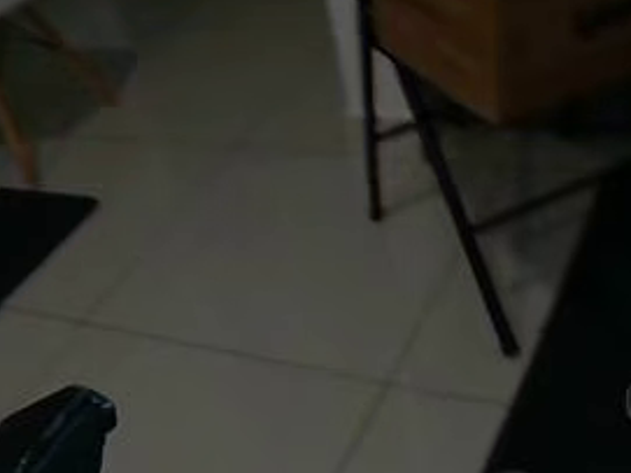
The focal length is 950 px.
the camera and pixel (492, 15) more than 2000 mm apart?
no

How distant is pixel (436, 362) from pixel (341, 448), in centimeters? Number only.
17.9

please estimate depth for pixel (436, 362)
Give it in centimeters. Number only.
126.3

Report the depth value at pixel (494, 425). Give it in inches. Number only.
45.5

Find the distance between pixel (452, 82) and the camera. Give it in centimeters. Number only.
101.9

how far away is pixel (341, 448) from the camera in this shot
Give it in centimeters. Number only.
118.6

